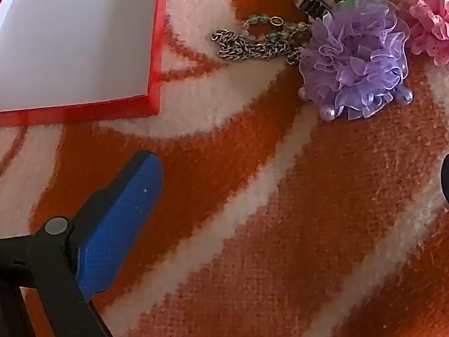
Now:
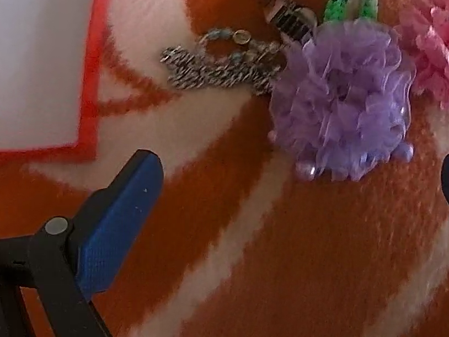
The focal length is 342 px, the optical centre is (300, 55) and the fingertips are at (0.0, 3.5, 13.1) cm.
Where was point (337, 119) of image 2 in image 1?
[350, 69]
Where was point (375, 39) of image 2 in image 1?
[377, 10]
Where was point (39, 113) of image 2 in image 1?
[110, 83]
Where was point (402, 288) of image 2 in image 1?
[407, 207]
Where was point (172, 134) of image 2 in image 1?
[222, 93]
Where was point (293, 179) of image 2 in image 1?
[318, 123]
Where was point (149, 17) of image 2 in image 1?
[201, 9]
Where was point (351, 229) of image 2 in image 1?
[364, 158]
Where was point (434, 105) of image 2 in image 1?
[430, 63]
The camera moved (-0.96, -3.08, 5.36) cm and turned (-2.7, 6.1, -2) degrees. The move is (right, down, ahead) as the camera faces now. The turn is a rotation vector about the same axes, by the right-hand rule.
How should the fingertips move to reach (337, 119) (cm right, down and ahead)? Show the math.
Match in image 1: (350, 69)
Lens distortion: small
Corrected for the turn = (350, 69) rotated by (2.7, -6.1, 2) degrees = (313, 54)
Parallax in y = 54 − 119 = -65 px
Pixels from centre = 54 − 55 = -1 px
Depth = (focal length × move down − pixels from centre × move ahead) / parallax = (342 × (-3.08) − (-1) × 5.36) / (-65) = (-1053.36 − (-5.36)) / (-65) = -1048 / (-65) = 16.1 cm
Right of the camera = (x − centre x) × depth / focal length = (337 − 300) × 16.1 / 342 = 1.7 cm
Down from the camera = (y − centre y) × depth / focal length = (119 − 55) × 16.1 / 342 = 3.0 cm
Offset = (right, down, depth) − fingertips = (1.7, 3.0, 16.1) − (0.0, 3.5, 13.1) = (1.7, -0.5, 3.0) cm
If I closed now, would that point be between the fingertips? no
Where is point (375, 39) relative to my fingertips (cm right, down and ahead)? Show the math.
Match in image 1: (377, 10)
Lens distortion: small
Corrected for the turn = (377, 10) rotated by (2.7, -6.1, 2) degrees = (342, -3)
Parallax in y = -3 − 39 = -42 px
Pixels from centre = -3 − 55 = -58 px
Depth = (focal length × move down − pixels from centre × move ahead) / parallax = (342 × (-3.08) − (-58) × 5.36) / (-42) = (-1053.36 − (-310.88)) / (-42) = -742.48 / (-42) = 17.7 cm
Right of the camera = (x − centre x) × depth / focal length = (375 − 300) × 17.7 / 342 = 3.9 cm
Down from the camera = (y − centre y) × depth / focal length = (39 − 55) × 17.7 / 342 = -0.8 cm
Offset = (right, down, depth) − fingertips = (3.9, -0.8, 17.7) − (0.0, 3.5, 13.1) = (3.9, -4.3, 4.6) cm
If I closed now, would that point be between the fingertips? no
